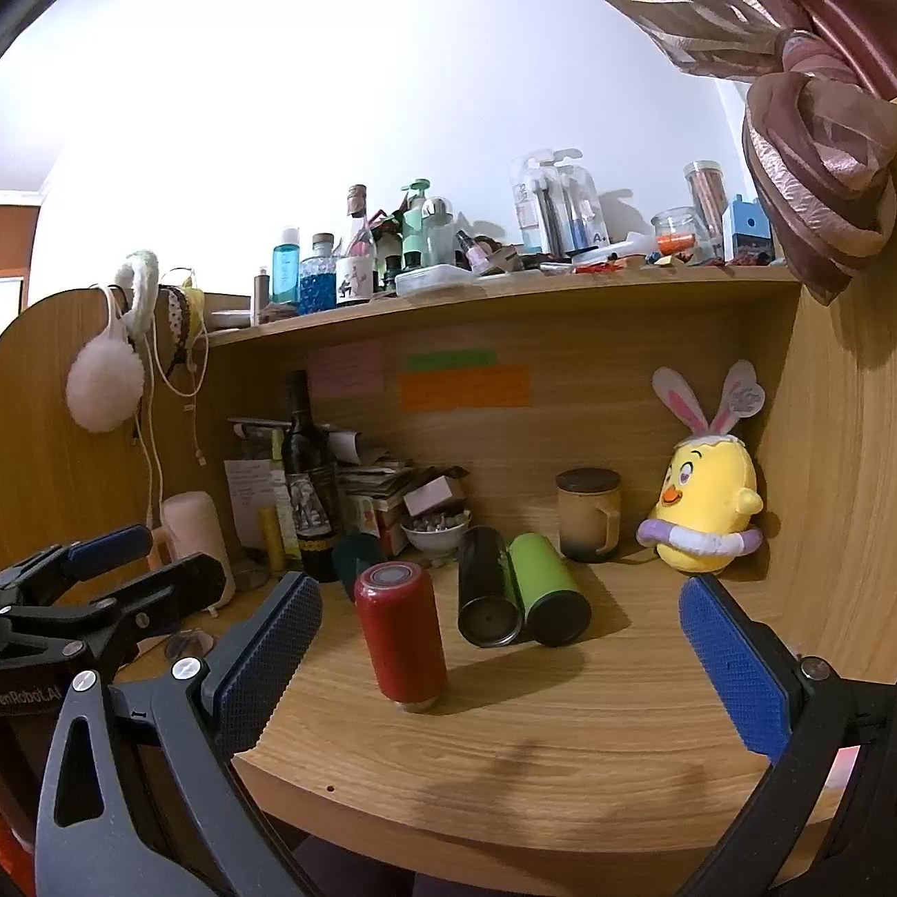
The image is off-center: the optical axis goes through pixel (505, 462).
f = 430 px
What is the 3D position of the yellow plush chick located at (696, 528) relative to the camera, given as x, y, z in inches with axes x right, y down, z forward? (9.2, 3.2, 18.1)
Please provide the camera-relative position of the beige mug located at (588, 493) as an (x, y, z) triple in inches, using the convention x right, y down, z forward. (4.8, 1.8, 21.7)
